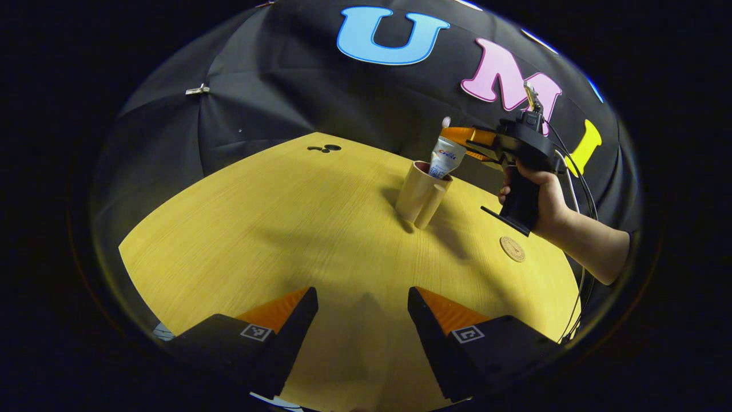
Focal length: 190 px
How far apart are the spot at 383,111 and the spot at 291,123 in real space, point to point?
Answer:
About 33.6 centimeters.
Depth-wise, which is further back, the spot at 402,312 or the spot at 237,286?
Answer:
The spot at 402,312.
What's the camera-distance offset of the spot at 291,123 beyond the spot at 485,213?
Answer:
About 13.9 centimeters.
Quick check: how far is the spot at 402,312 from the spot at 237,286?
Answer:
About 17.7 centimeters.
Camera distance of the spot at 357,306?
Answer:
About 16.3 centimeters.
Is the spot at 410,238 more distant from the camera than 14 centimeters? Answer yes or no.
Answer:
Yes.
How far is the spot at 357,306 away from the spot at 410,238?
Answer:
About 14.9 centimeters.
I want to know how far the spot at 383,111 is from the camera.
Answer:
About 49.5 centimeters.
